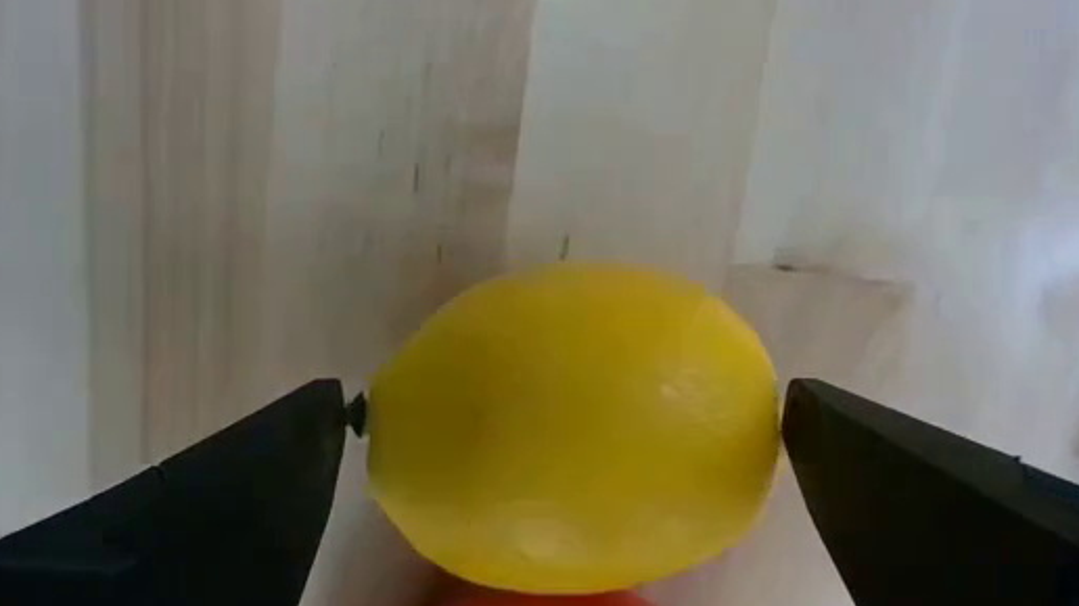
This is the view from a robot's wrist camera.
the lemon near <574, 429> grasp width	0.059 m
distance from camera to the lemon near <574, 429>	0.089 m
